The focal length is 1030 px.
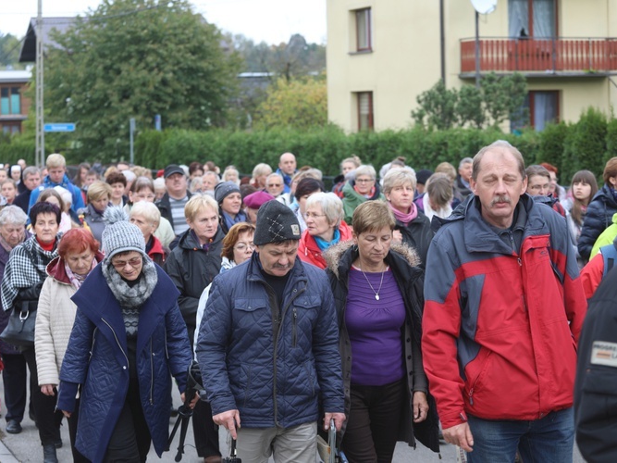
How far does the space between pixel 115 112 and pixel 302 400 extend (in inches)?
1699

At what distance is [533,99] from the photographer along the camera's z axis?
35.0 m

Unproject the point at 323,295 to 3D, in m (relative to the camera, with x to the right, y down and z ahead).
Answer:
(0.08, 0.34, 5.41)

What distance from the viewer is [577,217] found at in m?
11.0

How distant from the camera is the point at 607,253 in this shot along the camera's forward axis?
236 inches

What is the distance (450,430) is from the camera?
14.7 ft

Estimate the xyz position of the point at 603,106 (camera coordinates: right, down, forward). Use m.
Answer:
(10.04, -4.27, 35.13)

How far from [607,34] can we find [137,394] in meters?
31.4

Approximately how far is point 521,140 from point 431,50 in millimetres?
14177

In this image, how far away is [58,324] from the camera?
6961 millimetres

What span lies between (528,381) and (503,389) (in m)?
0.11

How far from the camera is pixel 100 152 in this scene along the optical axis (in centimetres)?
4959

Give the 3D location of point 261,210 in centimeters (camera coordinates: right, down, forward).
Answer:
(-25, -11, 544)

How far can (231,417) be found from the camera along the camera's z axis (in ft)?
17.0

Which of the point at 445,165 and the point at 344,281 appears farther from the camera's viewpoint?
the point at 445,165

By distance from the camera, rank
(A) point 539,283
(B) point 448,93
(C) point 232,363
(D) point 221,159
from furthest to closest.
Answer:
(D) point 221,159 → (B) point 448,93 → (C) point 232,363 → (A) point 539,283

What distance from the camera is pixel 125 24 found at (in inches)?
1866

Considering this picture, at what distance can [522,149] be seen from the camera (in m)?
20.7

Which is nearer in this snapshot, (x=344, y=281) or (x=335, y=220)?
(x=344, y=281)

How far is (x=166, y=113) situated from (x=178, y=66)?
2257 millimetres

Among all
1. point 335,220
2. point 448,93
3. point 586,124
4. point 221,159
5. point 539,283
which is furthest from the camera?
point 221,159

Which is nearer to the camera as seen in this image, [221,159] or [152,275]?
[152,275]

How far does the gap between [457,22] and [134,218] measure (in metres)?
26.4
